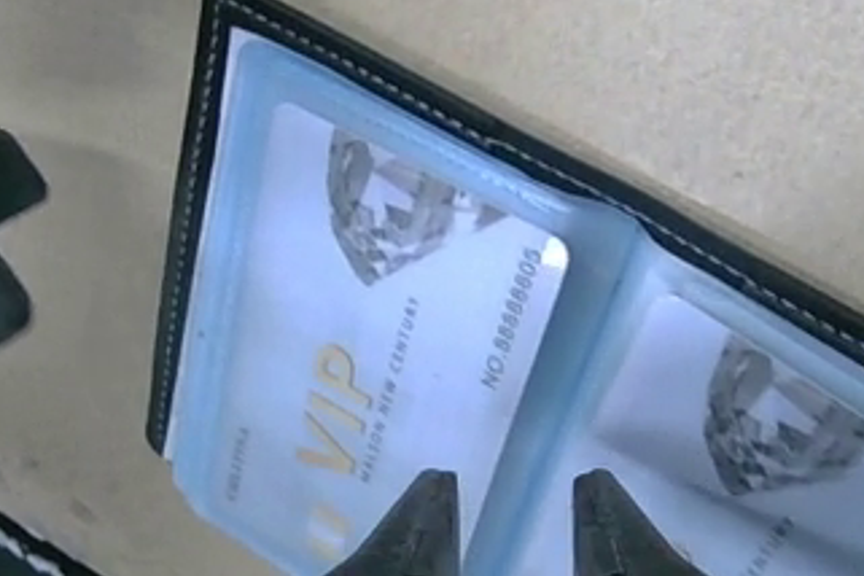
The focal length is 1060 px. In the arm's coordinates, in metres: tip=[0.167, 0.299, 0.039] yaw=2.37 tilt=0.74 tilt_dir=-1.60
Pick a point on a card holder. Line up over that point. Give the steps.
Card holder: at (593, 318)
Spot straight below the gripper: (575, 447)
Gap right in the image ≈ 0.002 m
Gap up in the image ≈ 0.022 m
Image right, in the arm's axes = (cos(yaw), sin(yaw)) = (cos(2.37), sin(2.37)) = (-0.717, 0.697)
Image up, in the arm's axes = (-sin(yaw), cos(yaw)) = (-0.697, -0.717)
Move = gap right · image right + gap up · image up = 0.002 · (-0.717, 0.697) + 0.022 · (-0.697, -0.717) = (-0.017, -0.014) m
New position = tip + move = (0.167, 0.299) + (-0.017, -0.014) = (0.150, 0.285) m
Length of the move = √((-0.017)² + (-0.014)²) = 0.022 m
Already lined up (within 0.02 m)? 0.022 ≥ 0.02, so no
